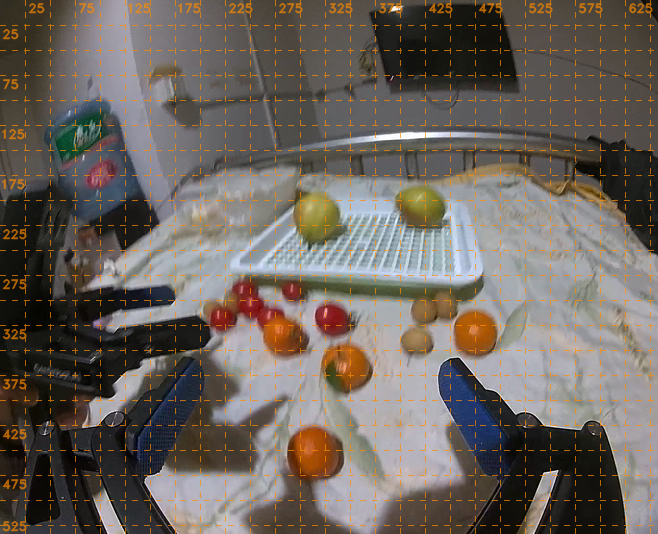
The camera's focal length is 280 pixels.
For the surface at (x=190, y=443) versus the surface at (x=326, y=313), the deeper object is the surface at (x=326, y=313).
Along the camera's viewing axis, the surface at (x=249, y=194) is 0.468m out.
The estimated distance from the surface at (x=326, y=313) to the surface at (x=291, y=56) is 1.663m.
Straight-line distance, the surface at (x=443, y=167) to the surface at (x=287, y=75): 1.009m.
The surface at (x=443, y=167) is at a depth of 1.448m.
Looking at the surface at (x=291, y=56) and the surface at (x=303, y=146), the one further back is the surface at (x=291, y=56).
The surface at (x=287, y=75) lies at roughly 1.290m from the camera.
